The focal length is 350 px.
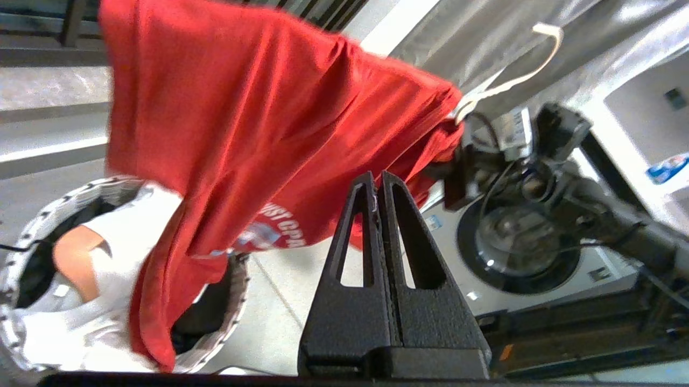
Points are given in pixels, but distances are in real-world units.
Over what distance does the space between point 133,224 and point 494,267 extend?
4.658ft

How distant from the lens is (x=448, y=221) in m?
1.576

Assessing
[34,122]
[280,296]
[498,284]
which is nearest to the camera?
[34,122]

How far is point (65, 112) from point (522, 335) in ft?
3.109

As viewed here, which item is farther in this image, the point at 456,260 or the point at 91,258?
the point at 456,260

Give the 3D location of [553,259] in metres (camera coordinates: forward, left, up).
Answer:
(1.458, -0.871, -0.269)

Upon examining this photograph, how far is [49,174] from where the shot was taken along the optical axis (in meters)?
0.816

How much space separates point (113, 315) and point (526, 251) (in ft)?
5.171

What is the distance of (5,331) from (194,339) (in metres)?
0.263

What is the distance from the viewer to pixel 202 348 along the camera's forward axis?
1.986ft

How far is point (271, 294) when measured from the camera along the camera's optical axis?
3.615 ft

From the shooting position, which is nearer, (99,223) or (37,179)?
(99,223)

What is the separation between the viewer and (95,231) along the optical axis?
1.823ft

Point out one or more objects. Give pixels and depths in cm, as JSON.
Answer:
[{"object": "washing machine", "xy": [517, 246], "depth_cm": 161.0}]

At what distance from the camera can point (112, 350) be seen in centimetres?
50.7

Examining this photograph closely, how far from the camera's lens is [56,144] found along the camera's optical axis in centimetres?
78.0

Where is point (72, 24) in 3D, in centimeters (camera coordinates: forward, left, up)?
(65.9, 52.5, 32.8)

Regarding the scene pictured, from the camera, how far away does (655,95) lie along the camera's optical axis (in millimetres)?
1657
